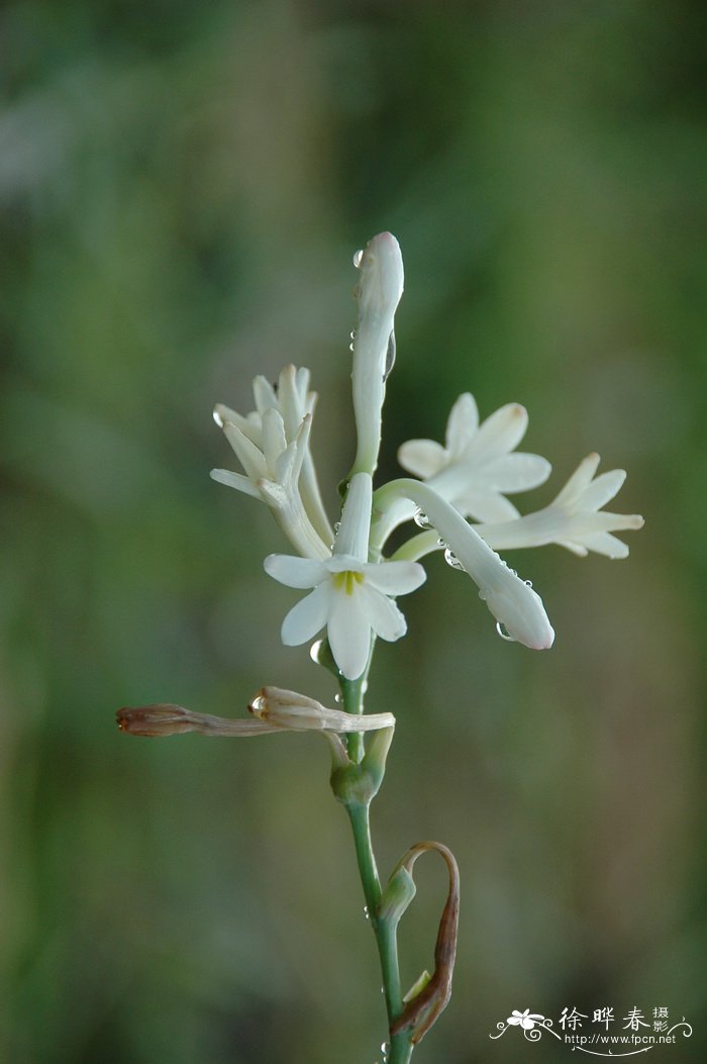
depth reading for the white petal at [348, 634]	29 centimeters
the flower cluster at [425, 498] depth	32 centimeters
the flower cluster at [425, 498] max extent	9 centimeters
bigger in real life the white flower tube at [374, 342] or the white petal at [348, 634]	the white flower tube
